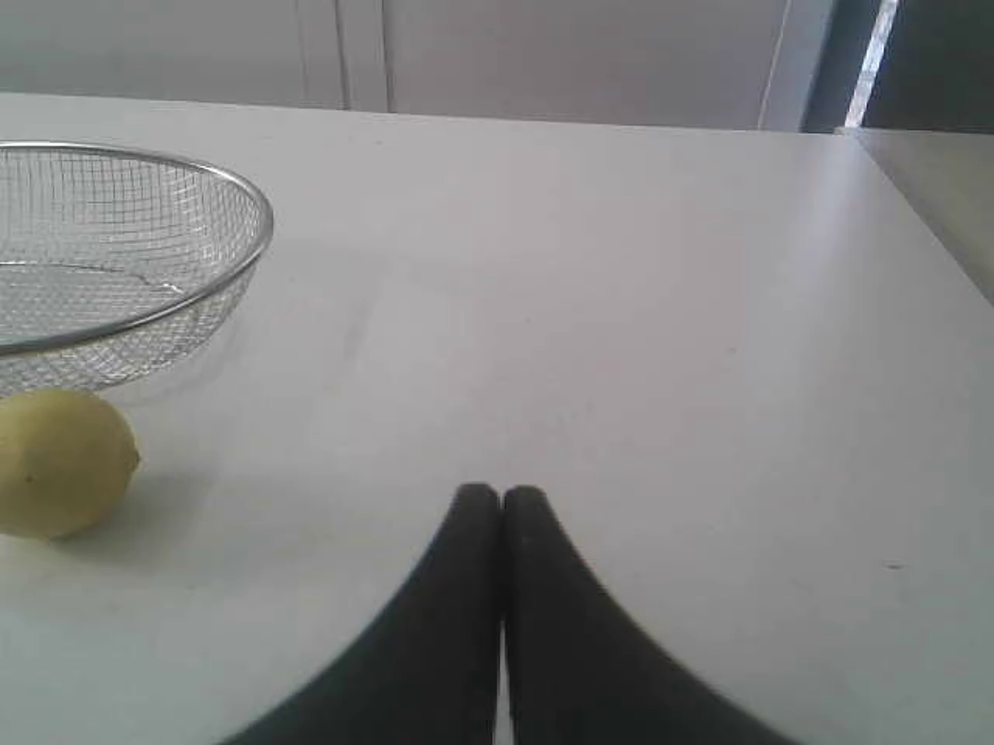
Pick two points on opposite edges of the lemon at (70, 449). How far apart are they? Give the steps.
Actual size: about 5.6 cm
Edge pixels: (70, 390), (70, 534)
Size in pixels = 534 - 390 = 144 px
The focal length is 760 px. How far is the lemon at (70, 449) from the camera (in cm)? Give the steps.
Distance from the camera = focal length * actual size / size in pixels = 760 * 5.6 / 144 = 29.6 cm
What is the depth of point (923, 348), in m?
0.439
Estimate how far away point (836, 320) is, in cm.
46.0
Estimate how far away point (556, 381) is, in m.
0.405
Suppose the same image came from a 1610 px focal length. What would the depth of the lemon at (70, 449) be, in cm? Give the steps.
Distance from the camera = focal length * actual size / size in pixels = 1610 * 5.6 / 144 = 62.6 cm
